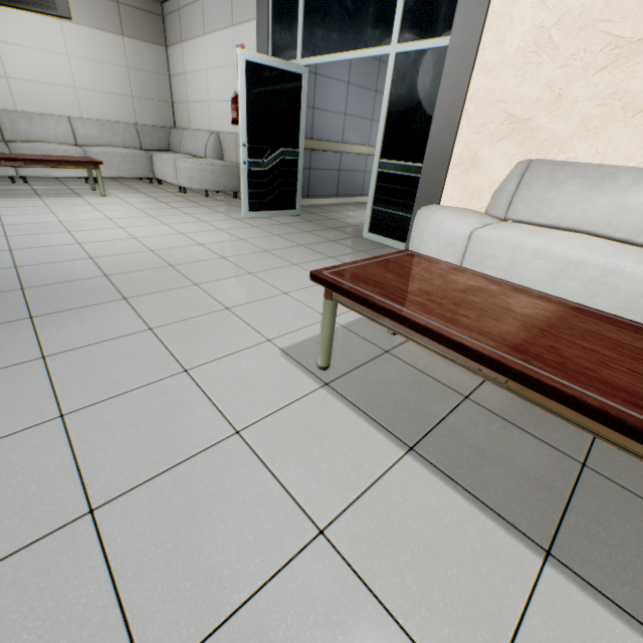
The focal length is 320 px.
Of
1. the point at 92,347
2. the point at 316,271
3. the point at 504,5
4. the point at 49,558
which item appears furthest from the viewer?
the point at 504,5

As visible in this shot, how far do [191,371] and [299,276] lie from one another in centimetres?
151

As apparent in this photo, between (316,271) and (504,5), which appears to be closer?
(316,271)

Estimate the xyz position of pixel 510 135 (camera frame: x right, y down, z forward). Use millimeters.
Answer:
(1676, -1650, 2846)

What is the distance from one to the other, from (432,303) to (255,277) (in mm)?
1833

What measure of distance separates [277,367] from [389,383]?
0.59m

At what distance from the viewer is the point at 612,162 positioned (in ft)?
7.97

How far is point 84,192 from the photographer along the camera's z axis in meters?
5.48

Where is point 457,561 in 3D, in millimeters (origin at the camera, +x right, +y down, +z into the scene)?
(404, 712, 955)

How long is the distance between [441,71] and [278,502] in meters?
3.96

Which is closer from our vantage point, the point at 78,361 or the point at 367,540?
the point at 367,540

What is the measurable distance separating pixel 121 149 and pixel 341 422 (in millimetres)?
7672

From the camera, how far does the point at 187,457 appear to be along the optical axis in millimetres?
1179

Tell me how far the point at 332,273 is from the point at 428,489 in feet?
3.10

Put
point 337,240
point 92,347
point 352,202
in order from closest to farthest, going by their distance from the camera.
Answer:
point 92,347 < point 337,240 < point 352,202

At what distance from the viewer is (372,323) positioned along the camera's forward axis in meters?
2.23

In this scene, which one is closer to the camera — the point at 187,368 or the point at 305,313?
the point at 187,368

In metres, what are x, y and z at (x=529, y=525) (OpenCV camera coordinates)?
(0.69, 0.68, 1.07)

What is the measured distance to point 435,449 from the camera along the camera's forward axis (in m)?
1.31

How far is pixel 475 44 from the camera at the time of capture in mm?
2832

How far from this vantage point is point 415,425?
1.42m

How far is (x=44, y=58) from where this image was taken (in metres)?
5.80

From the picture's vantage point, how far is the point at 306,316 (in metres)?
2.22
